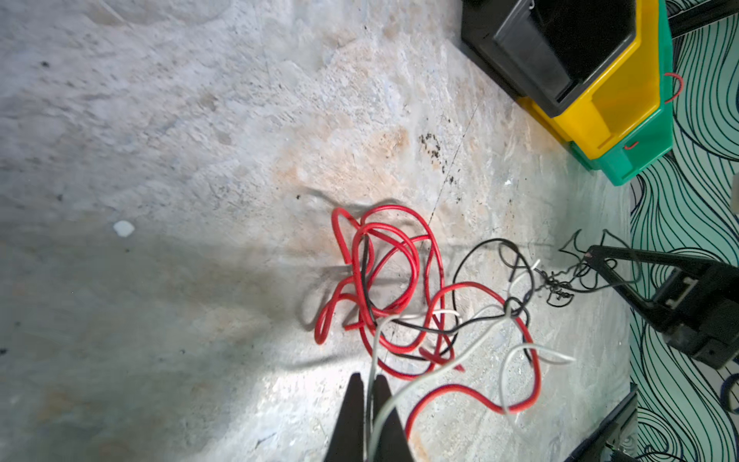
Q1. Nearer to camera: the surface at (79,220), or the surface at (500,380)?
Options: the surface at (500,380) | the surface at (79,220)
A1. the surface at (79,220)

Q2. I need to know which of the surface at (66,31) and the surface at (313,407) is farther from the camera.
Options: the surface at (313,407) | the surface at (66,31)
A2. the surface at (313,407)

Q3. For this image, is the surface at (380,258) less than 6.5 centimetres away from the camera?
Options: No | Yes
A3. No

Q4. Along the viewing direction, how far away is the surface at (543,432)?
Options: 28.1 centimetres | 18.2 centimetres
A4. 28.1 centimetres

Q5. For this image, determine the depth of the surface at (304,136).
Options: 12.4 centimetres | 6.0 centimetres
A5. 12.4 centimetres

Q6. How far are the surface at (304,136) and the surface at (543,432) from each other?
Options: 36.7 centimetres | 57.7 centimetres
A6. 36.7 centimetres

